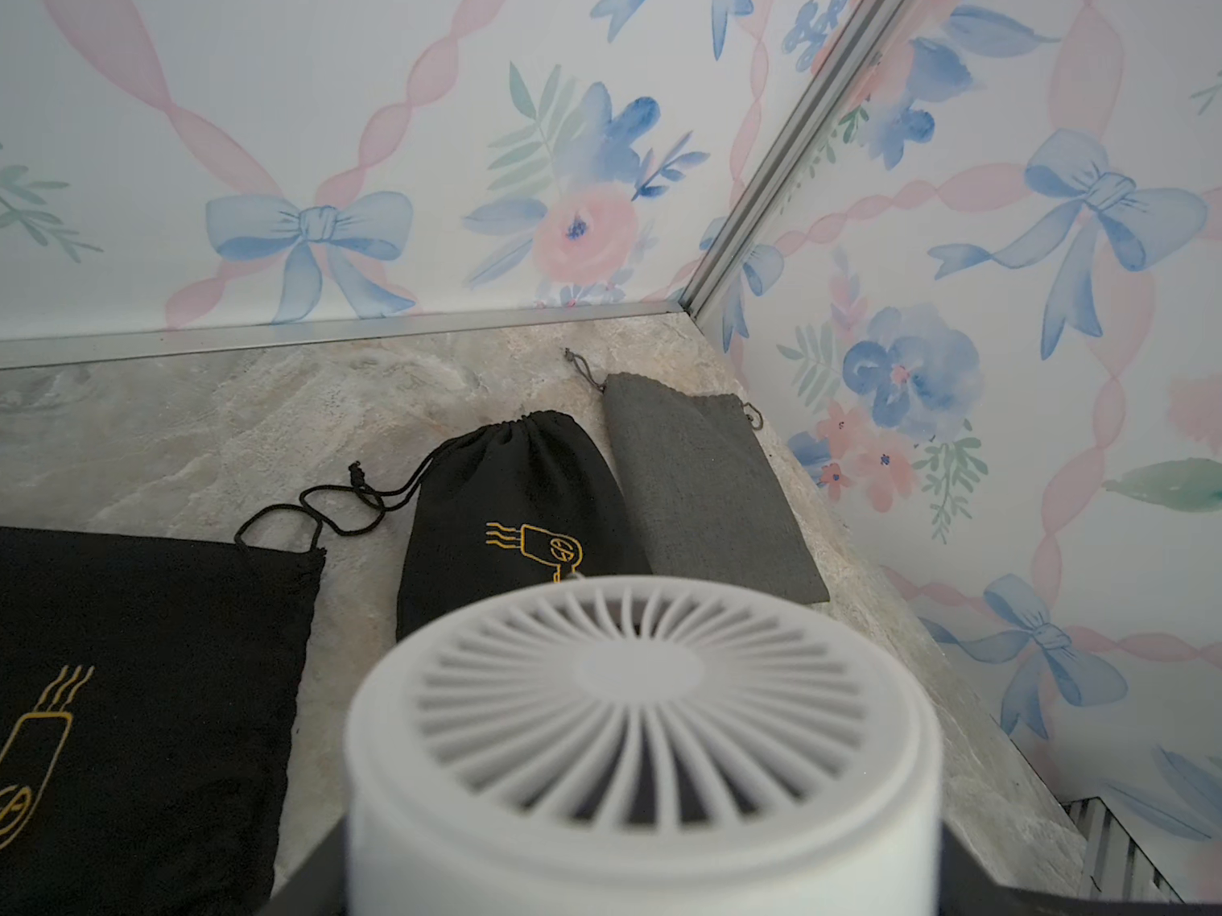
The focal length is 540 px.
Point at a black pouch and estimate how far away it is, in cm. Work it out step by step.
Pixel: (521, 510)
Opposite edges: (409, 541), (617, 486)
Span in the image = √((617 − 409)² + (541 − 486)²) = 215 px
Physical span ≈ 13.9 cm
Depth = focal length × physical span / span in the image = 540 × 13.9 / 215 = 34.9 cm
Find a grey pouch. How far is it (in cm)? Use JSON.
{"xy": [708, 507], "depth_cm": 52.1}
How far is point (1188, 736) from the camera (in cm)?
51.2
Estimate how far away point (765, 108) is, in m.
0.603
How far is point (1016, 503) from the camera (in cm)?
57.4
